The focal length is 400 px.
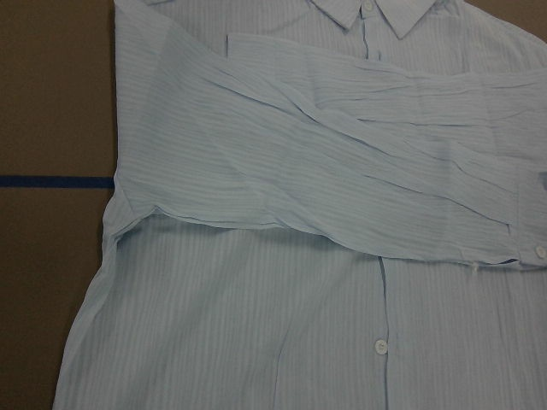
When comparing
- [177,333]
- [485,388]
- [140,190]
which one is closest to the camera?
[177,333]

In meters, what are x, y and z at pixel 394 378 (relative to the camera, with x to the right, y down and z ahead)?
(0.102, 0.145, 0.336)

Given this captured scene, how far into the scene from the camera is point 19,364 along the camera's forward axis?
28.2 cm

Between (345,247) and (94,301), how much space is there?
0.212 m

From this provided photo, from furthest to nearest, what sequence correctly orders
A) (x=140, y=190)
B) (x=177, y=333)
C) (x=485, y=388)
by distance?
(x=485, y=388), (x=140, y=190), (x=177, y=333)

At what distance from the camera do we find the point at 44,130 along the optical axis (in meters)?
0.331

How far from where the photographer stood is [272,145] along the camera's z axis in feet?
1.224

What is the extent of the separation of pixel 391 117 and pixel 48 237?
336mm

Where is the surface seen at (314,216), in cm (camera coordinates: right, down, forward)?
(3.6, 0.8, 35.7)

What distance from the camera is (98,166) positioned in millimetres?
334

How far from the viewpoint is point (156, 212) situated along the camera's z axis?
0.330m

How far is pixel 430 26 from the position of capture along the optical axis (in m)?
0.462

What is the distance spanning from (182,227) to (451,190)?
0.877 ft

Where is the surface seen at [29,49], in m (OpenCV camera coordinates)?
(-0.215, -0.138, 0.347)

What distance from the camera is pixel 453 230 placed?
1.276 ft

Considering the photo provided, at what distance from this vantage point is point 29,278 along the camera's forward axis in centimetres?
29.9

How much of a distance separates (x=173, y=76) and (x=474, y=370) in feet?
1.260

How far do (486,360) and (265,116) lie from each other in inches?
11.95

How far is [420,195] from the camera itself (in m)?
0.392

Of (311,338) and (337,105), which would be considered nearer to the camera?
(311,338)

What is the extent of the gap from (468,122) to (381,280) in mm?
211

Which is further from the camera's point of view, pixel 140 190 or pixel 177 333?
pixel 140 190

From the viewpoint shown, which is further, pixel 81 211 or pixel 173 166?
pixel 173 166
